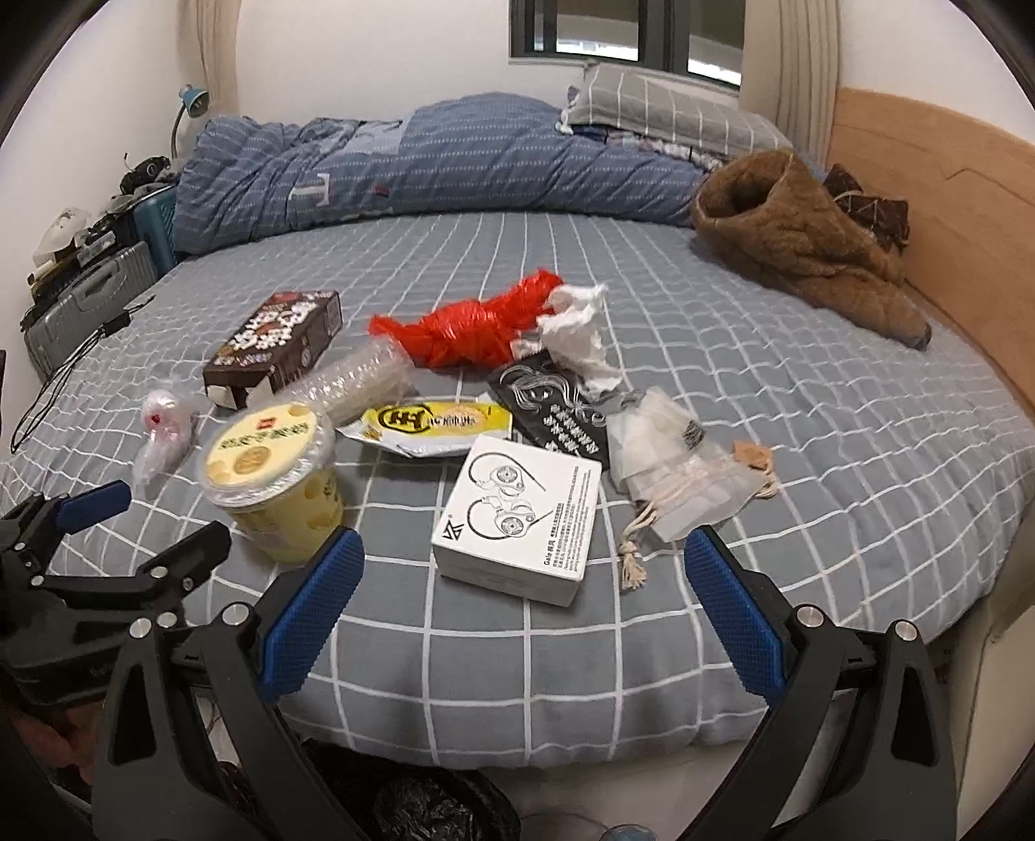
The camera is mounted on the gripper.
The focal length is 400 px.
For someone standing behind the camera and facing the same way, is the black packet near 544,395 to their left or right of the brown coat?
A: left
B: right
A
Switching sharp focus from the brown coat to the black packet near 544,395, should the focus distance move nearer or farther?
A: nearer
B: farther
A
Which way would a fan aimed from the black packet near 544,395 at the brown coat push the air, left or right as seen by the camera?
A: right
B: left
A
If you set aside whichever of the brown coat and the black packet near 544,395 is farther from the camera, is the black packet near 544,395 what remains?
A: yes
B: no
A
